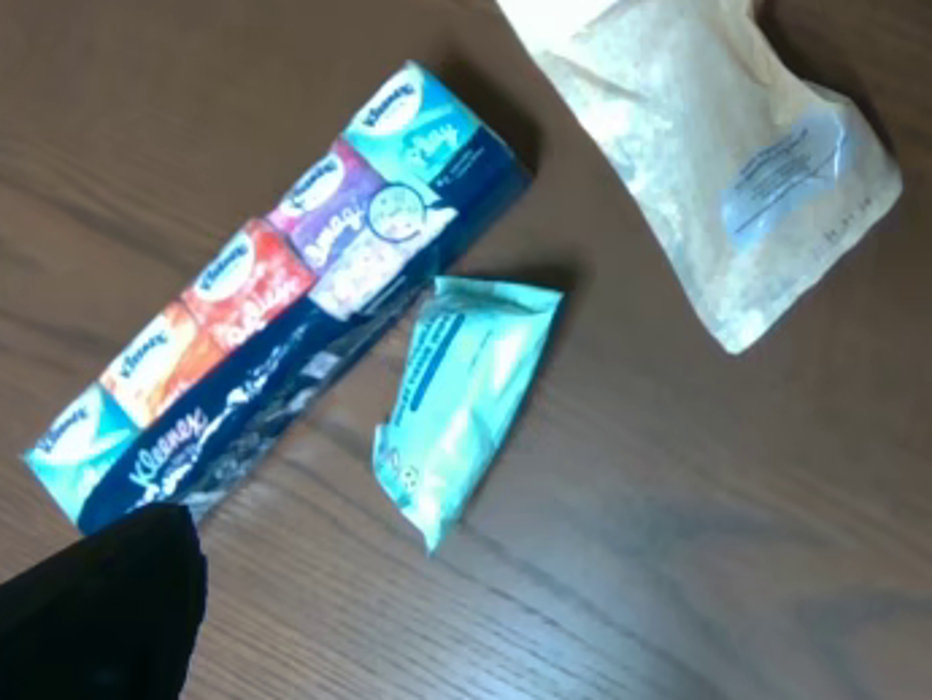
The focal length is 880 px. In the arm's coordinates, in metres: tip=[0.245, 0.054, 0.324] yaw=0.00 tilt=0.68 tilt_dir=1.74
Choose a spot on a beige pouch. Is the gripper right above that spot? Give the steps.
Beige pouch: at (749, 158)
Going straight down, the gripper lands at: (651, 465)
Error right in the image ≈ 0.047 m
Error up in the image ≈ 0.136 m
Image right, in the arm's axes = (cos(yaw), sin(yaw)) = (cos(0.00), sin(0.00)) = (1.000, 0.000)
Image up, in the arm's axes = (-sin(yaw), cos(yaw)) = (0.000, 1.000)
Move = error right × image right + error up × image up = 0.047 × (1.000, 0.000) + 0.136 × (0.000, 1.000) = (0.047, 0.136) m
Goal = tip + move = (0.245, 0.054) + (0.047, 0.136) = (0.292, 0.190) m
Length of the move = √(0.047² + 0.136²) = 0.144 m
Lined up (within 0.02 m)? 0.144 ≥ 0.02, so no
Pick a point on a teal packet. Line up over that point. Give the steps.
Teal packet: at (484, 322)
Going straight down, the gripper lands at: (651, 465)
Error right in the image ≈ -0.072 m
Error up in the image ≈ 0.062 m
Image right, in the arm's axes = (cos(yaw), sin(yaw)) = (cos(0.00), sin(0.00)) = (1.000, 0.000)
Image up, in the arm's axes = (-sin(yaw), cos(yaw)) = (0.000, 1.000)
Move = error right × image right + error up × image up = -0.072 × (1.000, 0.000) + 0.062 × (0.000, 1.000) = (-0.072, 0.062) m
Goal = tip + move = (0.245, 0.054) + (-0.072, 0.062) = (0.173, 0.116) m
Length of the move = √((-0.072)² + 0.062²) = 0.095 m
Lined up before moving (within 0.02 m)? 0.095 ≥ 0.02, so no
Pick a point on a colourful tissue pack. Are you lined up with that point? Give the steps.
Colourful tissue pack: at (322, 268)
Going straight down, the gripper lands at: (651, 465)
Error right in the image ≈ -0.146 m
Error up in the image ≈ 0.086 m
Image right, in the arm's axes = (cos(yaw), sin(yaw)) = (cos(0.00), sin(0.00)) = (1.000, 0.000)
Image up, in the arm's axes = (-sin(yaw), cos(yaw)) = (0.000, 1.000)
Move = error right × image right + error up × image up = -0.146 × (1.000, 0.000) + 0.086 × (0.000, 1.000) = (-0.146, 0.086) m
Goal = tip + move = (0.245, 0.054) + (-0.146, 0.086) = (0.099, 0.140) m
Length of the move = √((-0.146)² + 0.086²) = 0.169 m
Lined up (within 0.02 m)? 0.169 ≥ 0.02, so no
